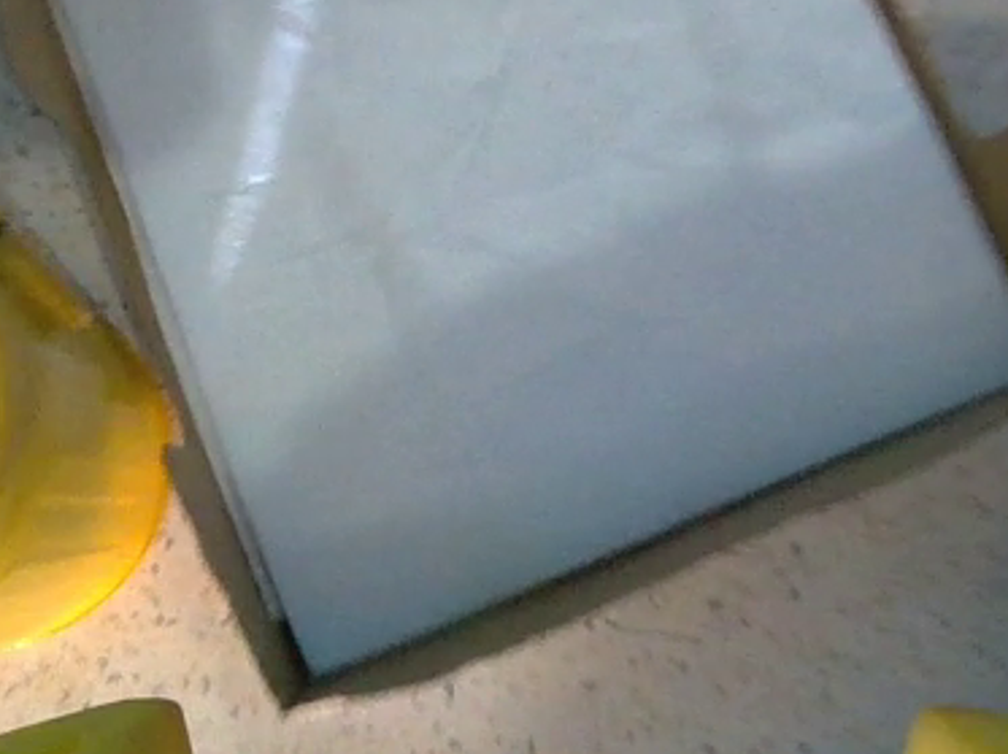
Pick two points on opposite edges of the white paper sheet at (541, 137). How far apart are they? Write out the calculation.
Actual size ≈ 20.2 cm
Endpoints: (157, 298), (868, 1)
Size in the image = √((868 − 157)² + (298 − 1)²) = 771 px
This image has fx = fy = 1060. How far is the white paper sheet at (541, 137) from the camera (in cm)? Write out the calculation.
Depth = focal length × actual size / size in the image = 1060 × 20.2 / 771 = 27.8 cm
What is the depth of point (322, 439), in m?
0.256
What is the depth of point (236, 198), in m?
0.261
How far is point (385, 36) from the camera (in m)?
0.269
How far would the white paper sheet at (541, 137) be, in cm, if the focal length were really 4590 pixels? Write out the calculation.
Depth = focal length × actual size / size in the image = 4590 × 20.2 / 771 = 120.3 cm
